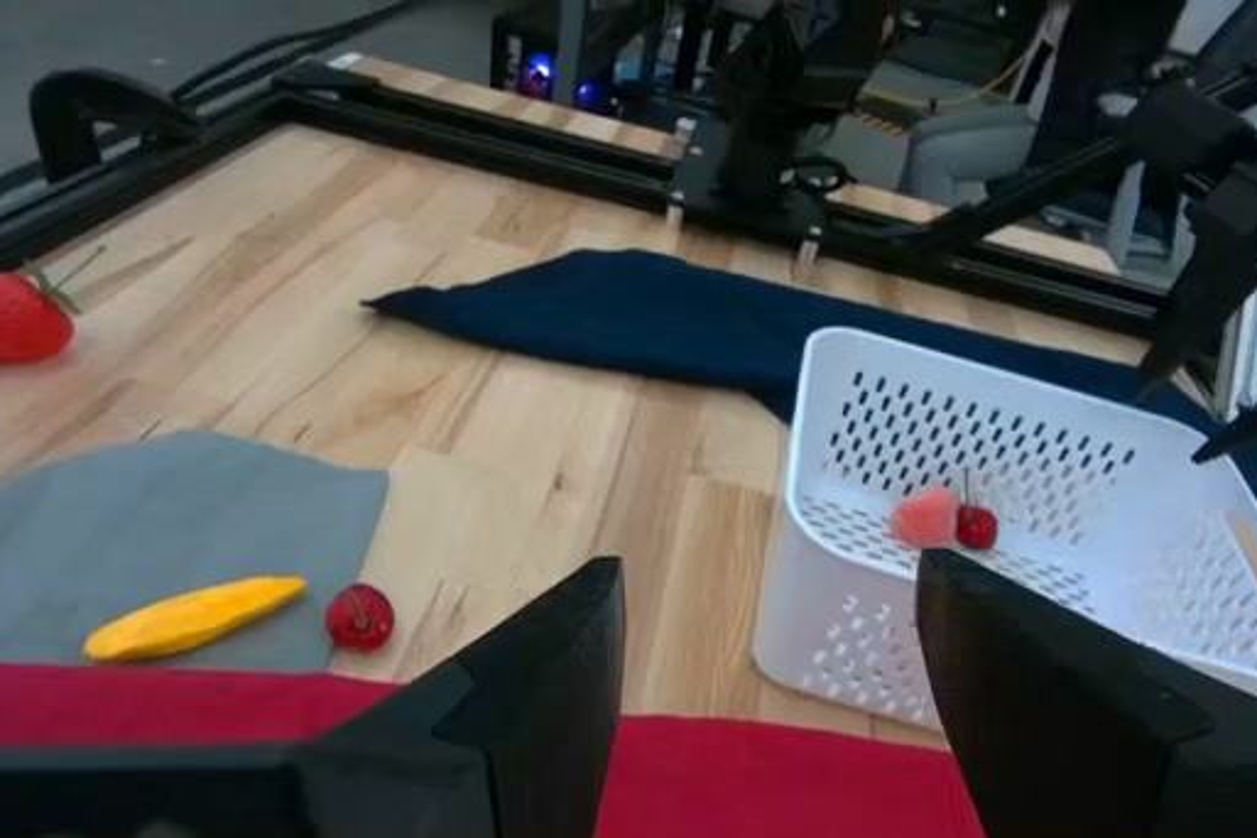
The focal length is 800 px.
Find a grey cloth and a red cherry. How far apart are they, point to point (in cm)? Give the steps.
Grey cloth: at (155, 518), depth ≈ 29.4 cm
Red cherry: at (361, 616), depth ≈ 27.8 cm
Offset across the image ≈ 9.0 cm
Depth offset = 29.4 − 27.8 = 1.6 cm
Straight-line distance = √(offset across the image² + depth offset²) = √(9.0² + 1.6²) = 9.1 cm
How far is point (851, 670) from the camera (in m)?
0.28
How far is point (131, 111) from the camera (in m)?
0.50
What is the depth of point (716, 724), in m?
0.28
